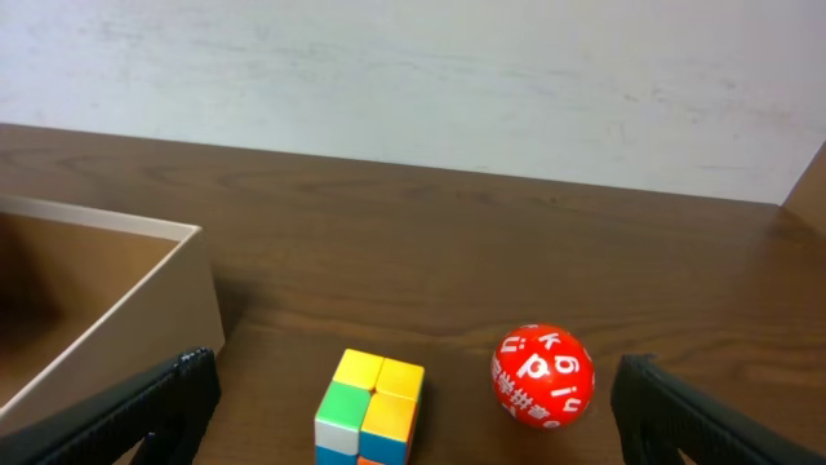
tcp to the colour cube at (365, 417) along the approach axis, how far
I need it in cm. roughly 8 cm
Work out how much the end effector should move sideways and vertically to point at the colour cube at (365, 417). I need it in cm. left 2 cm; down 10 cm
Is the red lettered ball at (540, 363) found on the right side of the jaws from the camera's view? (Y/N) Y
From the fingertips, how far forward (along the gripper axis) is the red lettered ball at (540, 363)? I need it in cm. roughly 12 cm
